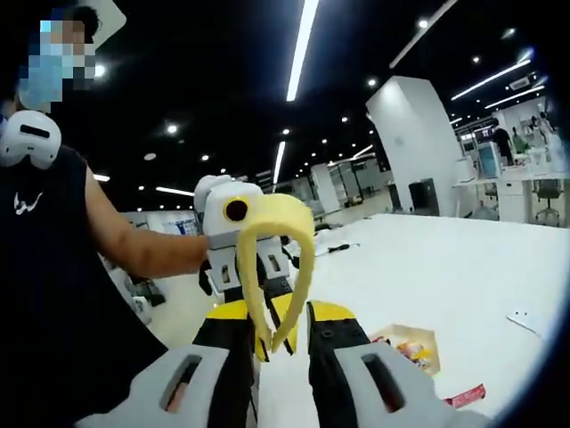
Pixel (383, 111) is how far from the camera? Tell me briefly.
The depth is 8.3 feet.
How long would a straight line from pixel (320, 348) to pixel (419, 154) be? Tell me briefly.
Roughly 10.2 feet.
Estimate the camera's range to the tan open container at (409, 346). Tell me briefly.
I'd estimate 0.8 feet.
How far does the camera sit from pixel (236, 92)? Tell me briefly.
Around 7.1 feet.
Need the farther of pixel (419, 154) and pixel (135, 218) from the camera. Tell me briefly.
It would be pixel (135, 218).
